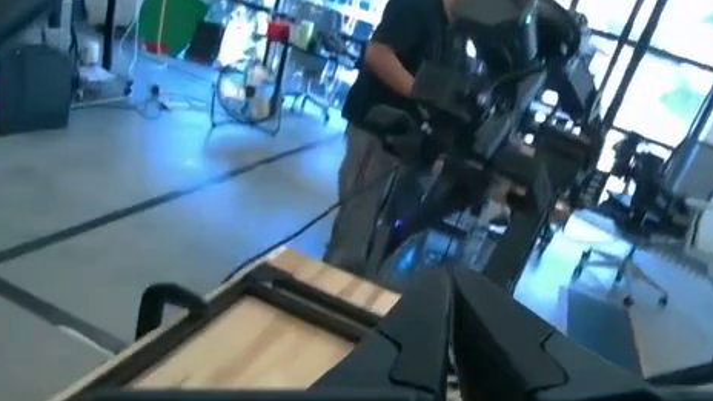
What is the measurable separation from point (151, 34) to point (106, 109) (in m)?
1.147

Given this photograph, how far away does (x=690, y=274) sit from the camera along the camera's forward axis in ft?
13.031

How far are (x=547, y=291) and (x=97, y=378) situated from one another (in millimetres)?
2901

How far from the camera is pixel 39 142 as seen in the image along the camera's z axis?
130.36 inches

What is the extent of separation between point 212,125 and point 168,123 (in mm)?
384

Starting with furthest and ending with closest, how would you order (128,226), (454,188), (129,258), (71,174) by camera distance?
(71,174), (128,226), (129,258), (454,188)

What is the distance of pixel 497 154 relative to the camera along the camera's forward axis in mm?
413

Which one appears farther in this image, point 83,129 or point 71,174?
point 83,129

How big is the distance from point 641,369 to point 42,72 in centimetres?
395.1

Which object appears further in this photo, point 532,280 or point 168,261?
point 532,280

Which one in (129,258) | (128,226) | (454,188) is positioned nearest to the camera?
(454,188)

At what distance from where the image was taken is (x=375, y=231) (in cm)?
224.1

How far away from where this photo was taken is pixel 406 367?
0.062 meters

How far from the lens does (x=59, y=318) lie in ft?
6.354

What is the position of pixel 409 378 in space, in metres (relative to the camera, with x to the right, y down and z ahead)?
(0.007, 0.022, 0.060)

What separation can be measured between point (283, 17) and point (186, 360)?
172.89 inches

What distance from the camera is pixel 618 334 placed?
2.747 m

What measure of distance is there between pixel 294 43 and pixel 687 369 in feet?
14.366

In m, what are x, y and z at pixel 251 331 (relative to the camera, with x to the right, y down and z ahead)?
(-0.154, 0.194, 0.756)

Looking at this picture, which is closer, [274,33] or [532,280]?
[532,280]

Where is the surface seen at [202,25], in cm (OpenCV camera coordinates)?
(-153.0, -175.5, 516.1)

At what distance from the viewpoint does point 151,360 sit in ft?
2.134

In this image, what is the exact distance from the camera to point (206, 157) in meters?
3.764
